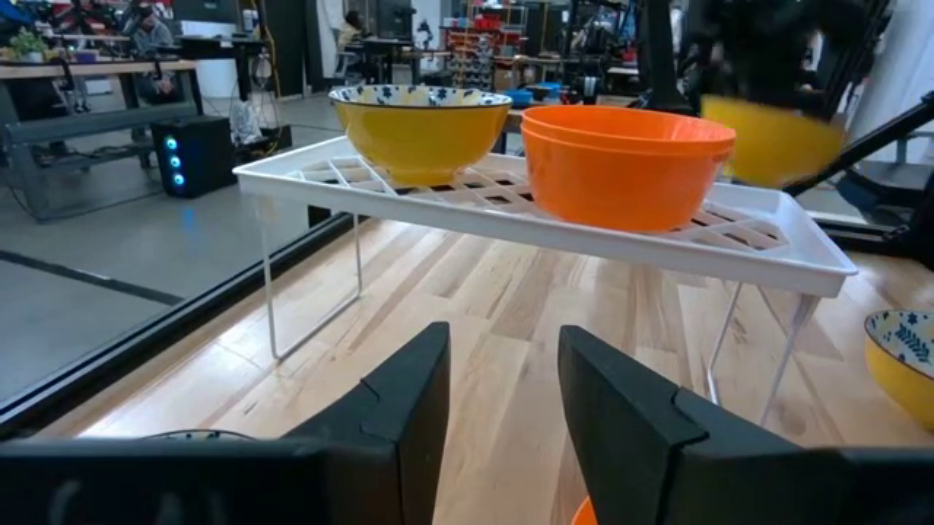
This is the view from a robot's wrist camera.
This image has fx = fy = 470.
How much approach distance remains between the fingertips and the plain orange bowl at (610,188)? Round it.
~6 inches

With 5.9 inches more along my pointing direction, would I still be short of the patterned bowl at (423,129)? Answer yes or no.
yes

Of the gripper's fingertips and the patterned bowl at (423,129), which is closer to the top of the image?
the patterned bowl at (423,129)

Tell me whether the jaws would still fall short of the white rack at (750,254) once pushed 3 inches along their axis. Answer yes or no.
yes

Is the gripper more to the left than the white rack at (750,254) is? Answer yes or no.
yes

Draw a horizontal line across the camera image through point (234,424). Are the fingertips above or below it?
above

